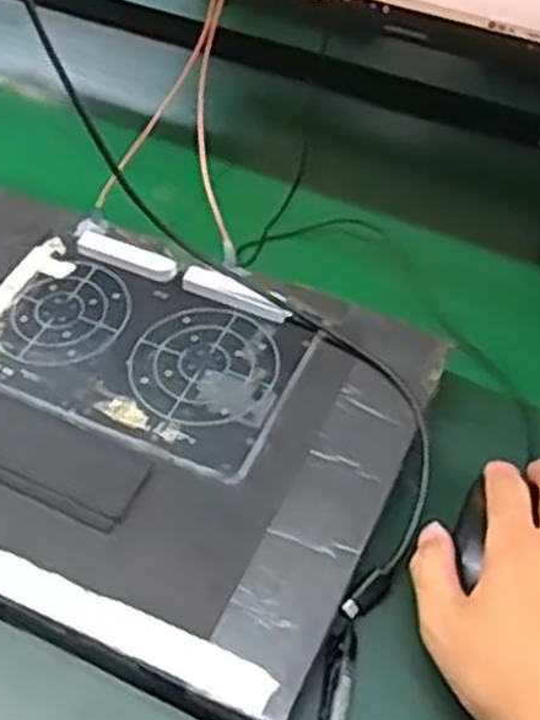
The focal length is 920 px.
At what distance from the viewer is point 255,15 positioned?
865 millimetres

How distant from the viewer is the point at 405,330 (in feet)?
1.929

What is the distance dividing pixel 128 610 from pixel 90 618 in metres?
0.019

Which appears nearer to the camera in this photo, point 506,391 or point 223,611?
point 223,611

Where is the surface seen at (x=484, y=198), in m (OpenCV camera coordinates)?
(0.214, -0.162, 0.914)

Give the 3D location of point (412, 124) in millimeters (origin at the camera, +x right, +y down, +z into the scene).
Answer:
(144, -237, 910)

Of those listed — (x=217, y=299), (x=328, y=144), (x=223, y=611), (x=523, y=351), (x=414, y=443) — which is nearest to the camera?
(x=223, y=611)

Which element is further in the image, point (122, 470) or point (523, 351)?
point (523, 351)

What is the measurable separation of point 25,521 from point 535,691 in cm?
26.2

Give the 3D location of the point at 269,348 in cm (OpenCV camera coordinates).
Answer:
(0.0, -0.8, 57.1)

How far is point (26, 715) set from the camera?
0.461 metres

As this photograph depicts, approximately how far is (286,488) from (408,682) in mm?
112

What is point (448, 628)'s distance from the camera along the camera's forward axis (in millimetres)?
446

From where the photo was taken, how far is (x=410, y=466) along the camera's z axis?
20.90 inches

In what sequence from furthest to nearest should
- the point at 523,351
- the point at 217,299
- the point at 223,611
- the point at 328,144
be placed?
the point at 328,144
the point at 523,351
the point at 217,299
the point at 223,611

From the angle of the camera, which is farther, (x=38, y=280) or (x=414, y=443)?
(x=38, y=280)

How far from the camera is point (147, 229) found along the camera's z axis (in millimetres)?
643

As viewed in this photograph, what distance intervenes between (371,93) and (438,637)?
60.7 cm

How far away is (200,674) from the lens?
0.452 metres

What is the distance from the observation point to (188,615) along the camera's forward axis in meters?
0.471

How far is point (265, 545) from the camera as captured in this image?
19.43 inches

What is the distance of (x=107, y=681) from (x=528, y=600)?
20.7 cm

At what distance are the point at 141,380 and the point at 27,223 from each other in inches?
6.67
